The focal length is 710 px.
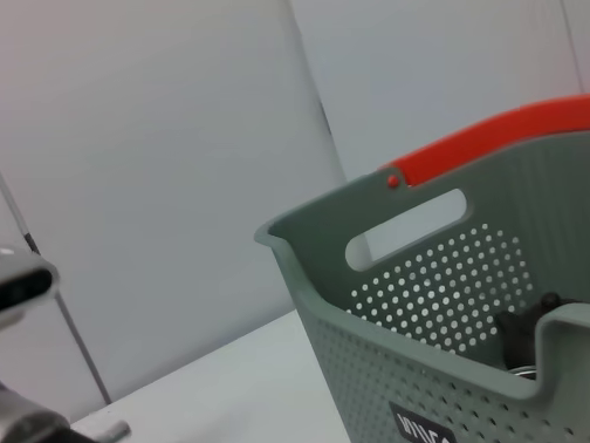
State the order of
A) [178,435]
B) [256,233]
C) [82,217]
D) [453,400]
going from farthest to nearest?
[82,217]
[178,435]
[256,233]
[453,400]

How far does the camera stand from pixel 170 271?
86.0 cm

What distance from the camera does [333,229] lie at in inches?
20.01

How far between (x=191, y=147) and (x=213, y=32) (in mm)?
135

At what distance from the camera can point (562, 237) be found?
554 mm

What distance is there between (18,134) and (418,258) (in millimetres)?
478

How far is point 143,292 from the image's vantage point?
852mm

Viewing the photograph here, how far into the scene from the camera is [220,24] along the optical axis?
84.1cm

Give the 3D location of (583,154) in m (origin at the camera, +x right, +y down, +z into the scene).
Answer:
(0.209, -0.049, 0.516)

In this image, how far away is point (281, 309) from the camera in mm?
915

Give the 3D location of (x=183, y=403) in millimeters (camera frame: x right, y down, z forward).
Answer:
(-118, 192, 744)

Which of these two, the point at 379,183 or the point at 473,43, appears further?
the point at 473,43

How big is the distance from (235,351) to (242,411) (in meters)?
0.158

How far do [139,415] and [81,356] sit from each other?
0.420ft

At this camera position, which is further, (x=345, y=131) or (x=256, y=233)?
(x=345, y=131)

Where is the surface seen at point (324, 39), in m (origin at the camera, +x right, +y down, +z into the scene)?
(0.034, -0.209, 0.826)

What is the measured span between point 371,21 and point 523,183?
0.891 feet

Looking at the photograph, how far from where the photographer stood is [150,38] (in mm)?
815

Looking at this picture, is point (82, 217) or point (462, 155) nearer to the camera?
point (462, 155)

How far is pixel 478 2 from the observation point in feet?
1.963

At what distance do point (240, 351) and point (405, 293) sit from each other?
33.6 cm

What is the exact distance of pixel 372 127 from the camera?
811mm

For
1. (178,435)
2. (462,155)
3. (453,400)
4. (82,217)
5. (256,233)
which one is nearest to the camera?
(453,400)
